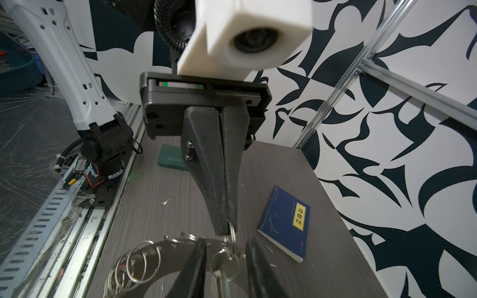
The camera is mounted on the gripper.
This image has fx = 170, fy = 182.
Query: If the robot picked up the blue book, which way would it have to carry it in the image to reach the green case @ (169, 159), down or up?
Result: up
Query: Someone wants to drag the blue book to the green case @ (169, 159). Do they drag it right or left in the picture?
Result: left
